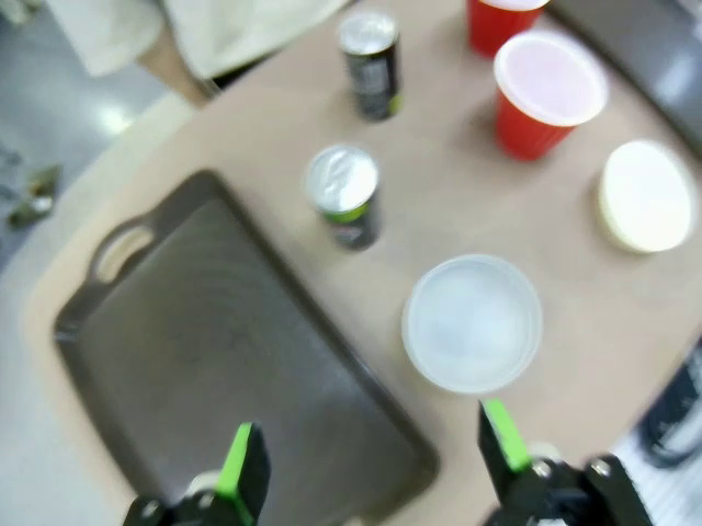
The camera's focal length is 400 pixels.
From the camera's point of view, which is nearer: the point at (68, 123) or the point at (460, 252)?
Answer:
point at (460, 252)
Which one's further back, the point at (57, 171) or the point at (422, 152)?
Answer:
point at (57, 171)
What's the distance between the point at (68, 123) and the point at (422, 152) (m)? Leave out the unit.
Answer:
1.380
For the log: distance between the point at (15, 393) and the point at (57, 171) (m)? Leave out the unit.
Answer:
0.790
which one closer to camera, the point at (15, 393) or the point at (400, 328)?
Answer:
point at (400, 328)
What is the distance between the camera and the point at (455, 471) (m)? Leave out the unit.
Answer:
0.338
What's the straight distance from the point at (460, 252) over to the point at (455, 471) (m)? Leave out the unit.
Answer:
0.211
